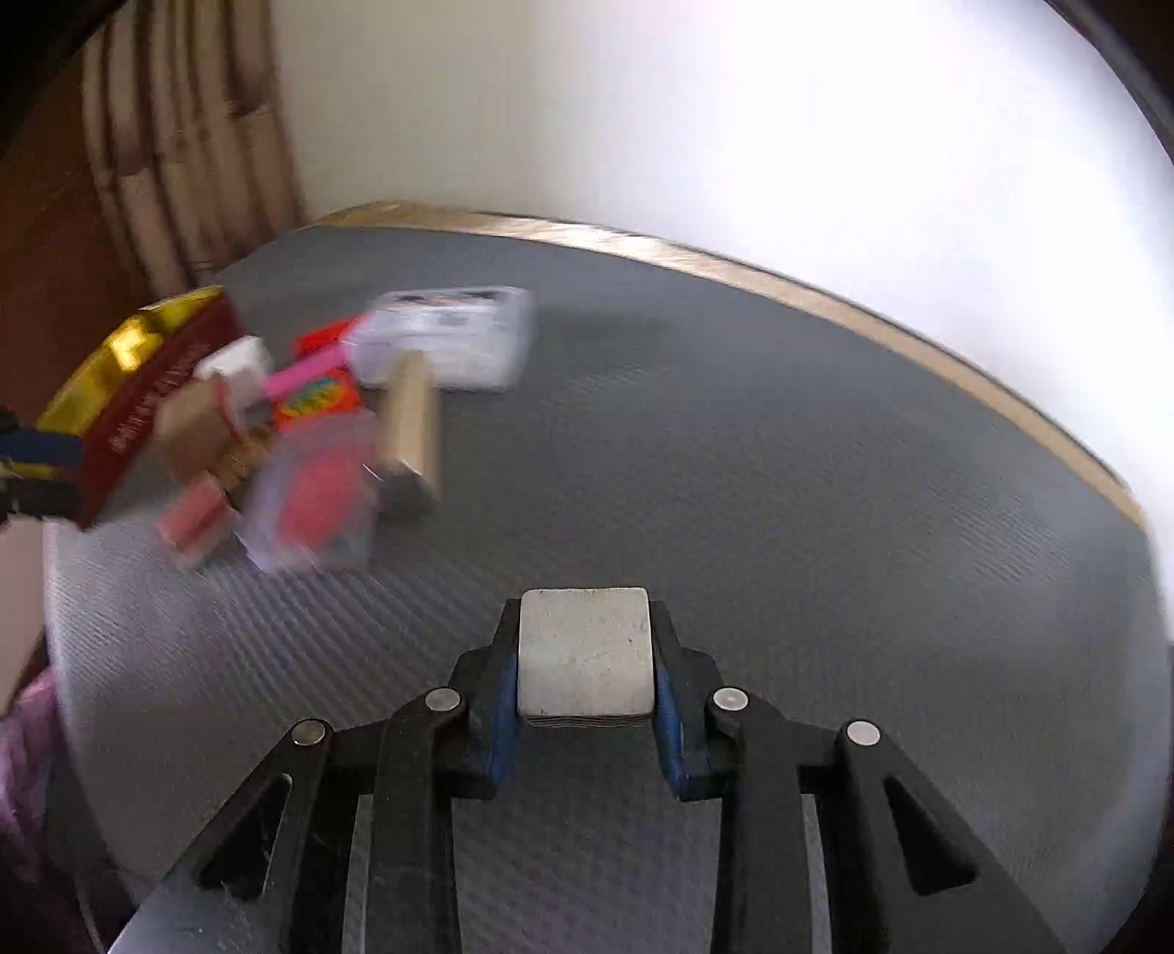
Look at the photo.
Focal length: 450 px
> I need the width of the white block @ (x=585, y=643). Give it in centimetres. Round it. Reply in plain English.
My estimate is 3 centimeters.
